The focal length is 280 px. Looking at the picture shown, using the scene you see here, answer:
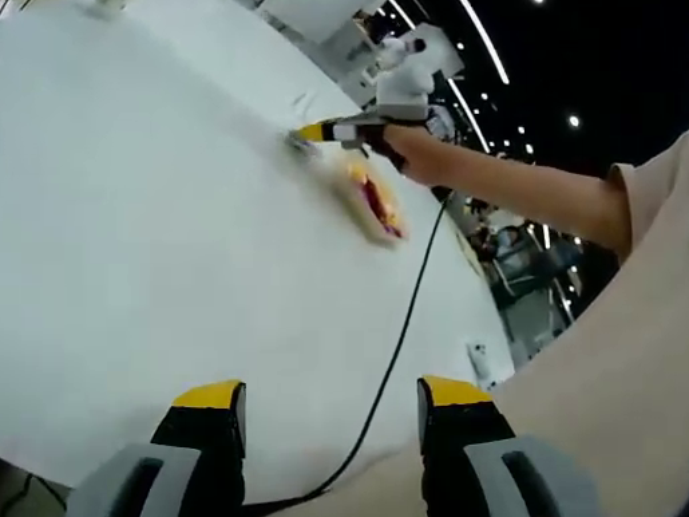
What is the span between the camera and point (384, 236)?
474mm

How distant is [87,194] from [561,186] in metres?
0.493

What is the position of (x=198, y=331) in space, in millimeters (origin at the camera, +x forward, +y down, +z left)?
(174, 52, 101)

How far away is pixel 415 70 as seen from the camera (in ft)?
0.953

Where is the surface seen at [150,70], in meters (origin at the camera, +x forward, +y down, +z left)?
(0.222, -0.224, 0.228)

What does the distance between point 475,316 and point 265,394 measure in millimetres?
976

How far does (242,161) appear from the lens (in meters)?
0.298

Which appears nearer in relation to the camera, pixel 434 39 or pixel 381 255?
pixel 381 255

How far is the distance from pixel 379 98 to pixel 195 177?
0.247 m

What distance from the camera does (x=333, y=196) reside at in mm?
446

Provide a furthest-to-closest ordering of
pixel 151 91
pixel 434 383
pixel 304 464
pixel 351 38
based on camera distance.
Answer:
1. pixel 351 38
2. pixel 151 91
3. pixel 304 464
4. pixel 434 383

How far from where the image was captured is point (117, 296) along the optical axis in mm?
134

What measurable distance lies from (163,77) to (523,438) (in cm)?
41.9

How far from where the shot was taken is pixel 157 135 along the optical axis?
20.6 centimetres

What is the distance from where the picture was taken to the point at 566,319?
4315mm

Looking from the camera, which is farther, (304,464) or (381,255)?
(381,255)

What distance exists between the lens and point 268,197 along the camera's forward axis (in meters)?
0.307
